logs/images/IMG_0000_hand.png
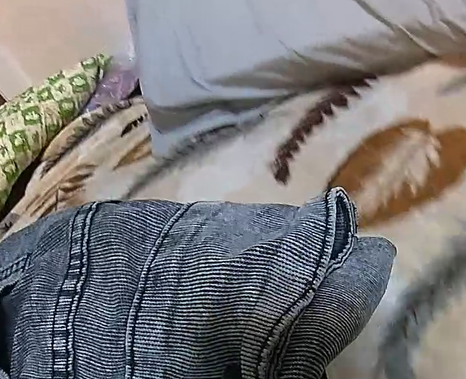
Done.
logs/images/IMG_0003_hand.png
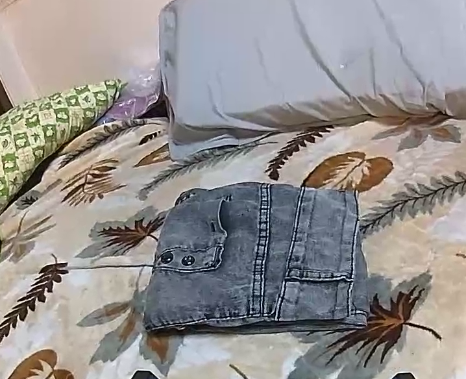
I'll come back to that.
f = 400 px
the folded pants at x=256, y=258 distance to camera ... 42.0 centimetres
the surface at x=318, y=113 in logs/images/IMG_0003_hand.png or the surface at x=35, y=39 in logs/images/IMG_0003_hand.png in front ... the surface at x=318, y=113 in logs/images/IMG_0003_hand.png
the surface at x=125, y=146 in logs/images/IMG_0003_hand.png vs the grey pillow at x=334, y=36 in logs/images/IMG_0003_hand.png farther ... the surface at x=125, y=146 in logs/images/IMG_0003_hand.png
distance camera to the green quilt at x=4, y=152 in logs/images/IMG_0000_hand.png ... 68.9 centimetres
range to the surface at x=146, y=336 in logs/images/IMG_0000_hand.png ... 13.9 centimetres
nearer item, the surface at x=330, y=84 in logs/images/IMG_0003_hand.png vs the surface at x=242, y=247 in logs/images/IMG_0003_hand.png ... the surface at x=242, y=247 in logs/images/IMG_0003_hand.png
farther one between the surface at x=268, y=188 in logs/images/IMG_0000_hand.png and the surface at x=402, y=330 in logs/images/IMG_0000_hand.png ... the surface at x=268, y=188 in logs/images/IMG_0000_hand.png
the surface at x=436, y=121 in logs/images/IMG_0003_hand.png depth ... 67.1 centimetres
